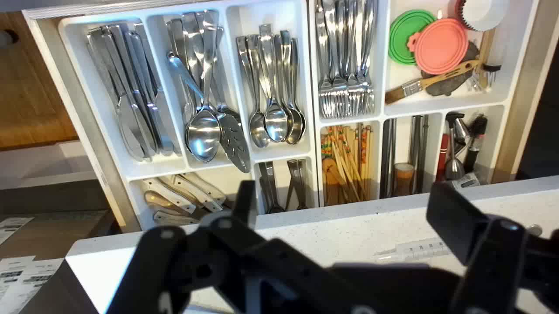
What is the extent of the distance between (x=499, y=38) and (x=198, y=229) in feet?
2.136

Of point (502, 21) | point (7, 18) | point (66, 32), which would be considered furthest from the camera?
point (7, 18)

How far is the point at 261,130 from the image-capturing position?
0.592 m

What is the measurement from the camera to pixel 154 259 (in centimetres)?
9.6

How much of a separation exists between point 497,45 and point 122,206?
2.494 ft

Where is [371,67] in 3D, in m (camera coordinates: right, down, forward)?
(0.159, -0.160, 0.568)

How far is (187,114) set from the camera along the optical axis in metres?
0.577

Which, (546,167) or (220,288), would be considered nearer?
(220,288)

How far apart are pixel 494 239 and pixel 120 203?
653mm

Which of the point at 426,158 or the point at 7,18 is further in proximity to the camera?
the point at 7,18

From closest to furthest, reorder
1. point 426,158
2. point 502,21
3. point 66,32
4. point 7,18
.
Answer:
1. point 66,32
2. point 502,21
3. point 426,158
4. point 7,18

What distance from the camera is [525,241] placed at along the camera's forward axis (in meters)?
0.108

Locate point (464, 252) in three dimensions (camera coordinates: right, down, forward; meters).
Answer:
(0.074, 0.039, 0.131)

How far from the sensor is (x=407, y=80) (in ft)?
1.961

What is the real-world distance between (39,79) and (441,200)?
150.2 centimetres

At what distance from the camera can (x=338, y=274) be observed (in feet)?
0.306

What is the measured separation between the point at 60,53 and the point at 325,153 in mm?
478

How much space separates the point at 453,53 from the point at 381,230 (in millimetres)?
336

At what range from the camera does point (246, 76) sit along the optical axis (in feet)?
1.828

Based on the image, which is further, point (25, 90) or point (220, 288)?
point (25, 90)

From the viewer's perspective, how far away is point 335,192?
0.687m

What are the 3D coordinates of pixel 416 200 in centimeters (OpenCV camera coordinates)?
(23.5, 7.5, 55.9)

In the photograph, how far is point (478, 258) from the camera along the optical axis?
0.298 ft
